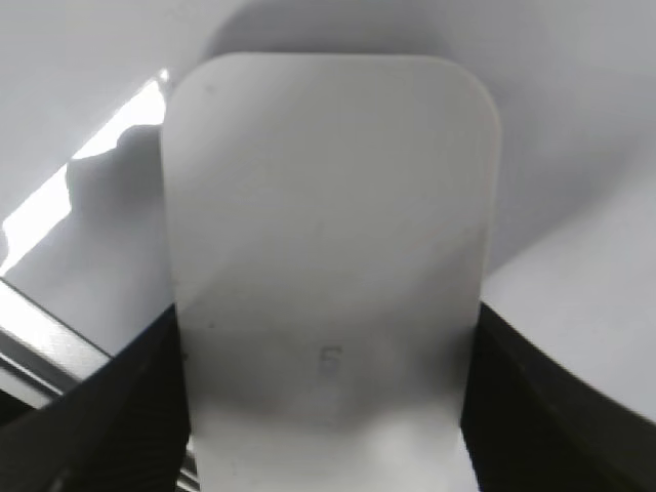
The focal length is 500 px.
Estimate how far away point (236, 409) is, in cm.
10.7
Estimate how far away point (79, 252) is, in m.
0.135
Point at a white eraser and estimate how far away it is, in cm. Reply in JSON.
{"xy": [328, 227], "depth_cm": 9.2}
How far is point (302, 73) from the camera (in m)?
0.084
